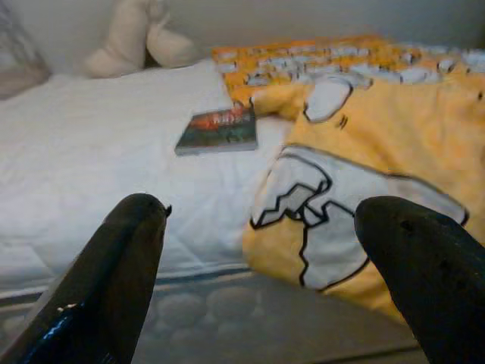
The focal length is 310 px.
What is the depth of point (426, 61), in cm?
90.8
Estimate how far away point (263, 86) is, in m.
0.810
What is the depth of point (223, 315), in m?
0.433
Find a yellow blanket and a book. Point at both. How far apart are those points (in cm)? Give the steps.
Yellow blanket: at (379, 159), depth ≈ 43.1 cm
Book: at (218, 127), depth ≈ 59.7 cm
Gap across the image ≈ 24.7 cm
Depth gap = 59.7 - 43.1 = 16.6 cm
Straight-line distance = √(gap across the image² + depth gap²) = √(24.7² + 16.6²) = 29.8 cm
